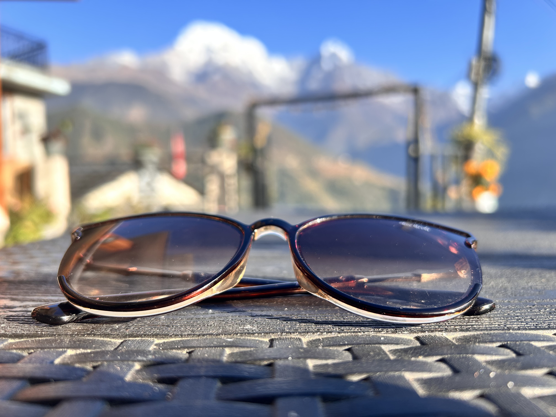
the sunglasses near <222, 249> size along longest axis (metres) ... 0.139
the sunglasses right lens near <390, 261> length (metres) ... 0.061
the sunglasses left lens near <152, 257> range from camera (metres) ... 0.216
